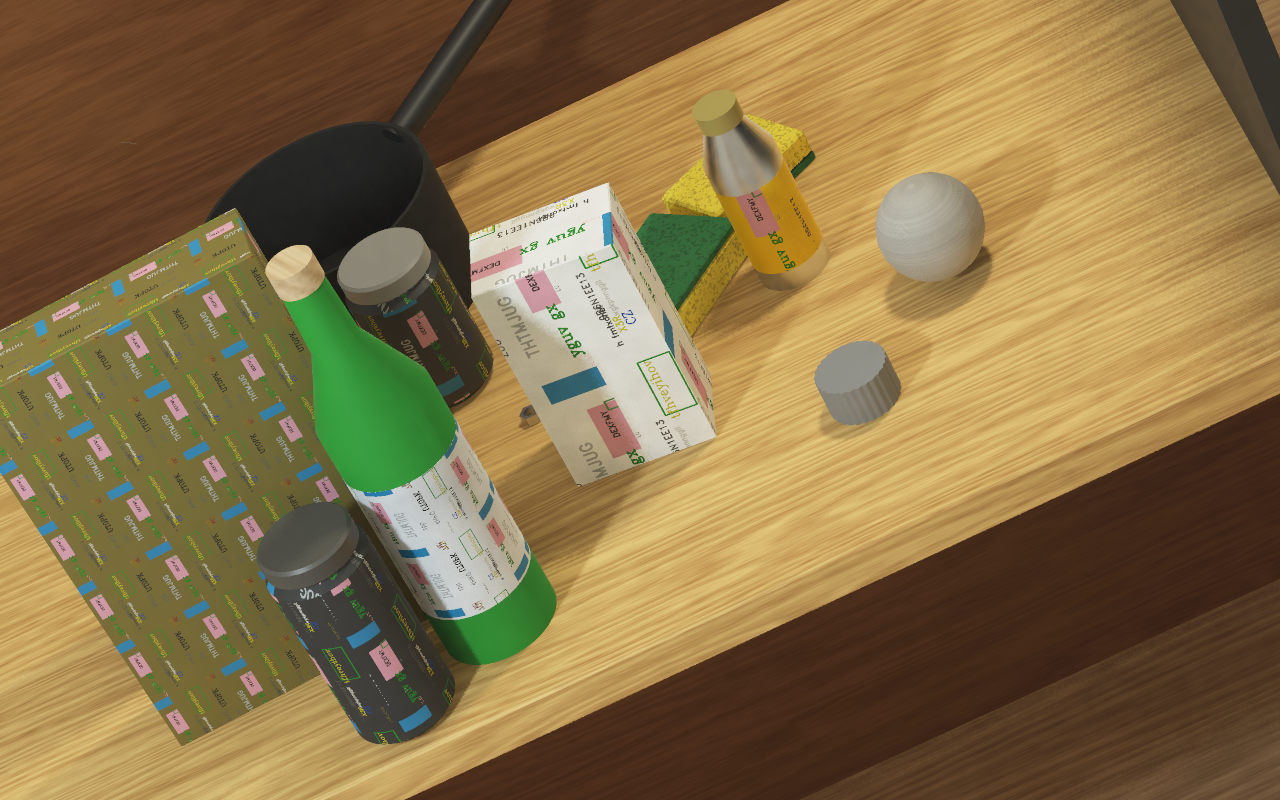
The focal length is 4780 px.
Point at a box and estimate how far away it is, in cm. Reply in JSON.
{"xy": [592, 335], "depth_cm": 293.9}
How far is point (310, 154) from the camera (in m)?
3.27
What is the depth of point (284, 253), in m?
2.78
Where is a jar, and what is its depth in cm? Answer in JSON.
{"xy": [355, 623], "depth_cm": 283.1}
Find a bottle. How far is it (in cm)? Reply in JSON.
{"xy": [415, 477], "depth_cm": 282.7}
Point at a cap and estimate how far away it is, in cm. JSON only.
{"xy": [857, 382], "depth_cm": 293.2}
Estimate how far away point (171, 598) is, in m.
2.92
